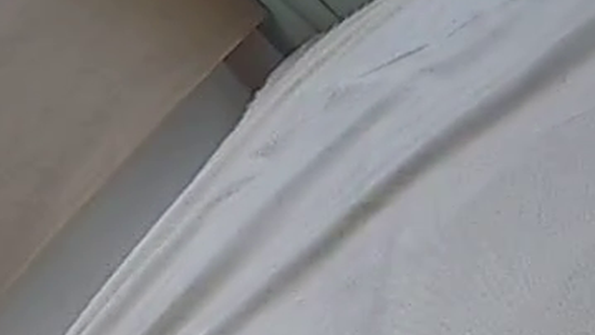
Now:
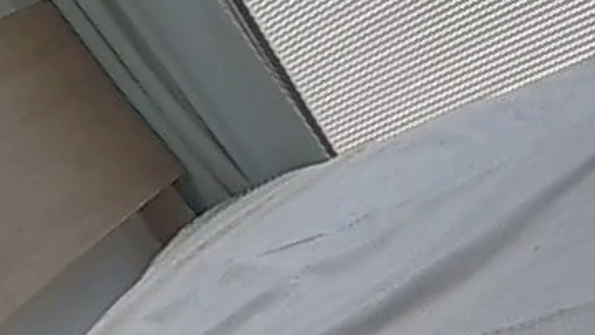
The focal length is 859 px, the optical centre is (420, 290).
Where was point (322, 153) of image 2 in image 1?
out of view
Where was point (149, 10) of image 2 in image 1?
out of view
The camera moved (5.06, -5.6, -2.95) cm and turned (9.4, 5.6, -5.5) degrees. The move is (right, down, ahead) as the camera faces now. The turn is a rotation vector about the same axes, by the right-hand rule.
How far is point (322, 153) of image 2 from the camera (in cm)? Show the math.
Same point in image 1: out of view, so can't triangulate
Depth ≈ 140.7 cm
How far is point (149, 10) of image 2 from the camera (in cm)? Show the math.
Same point in image 1: out of view, so can't triangulate
Depth ≈ 128.8 cm
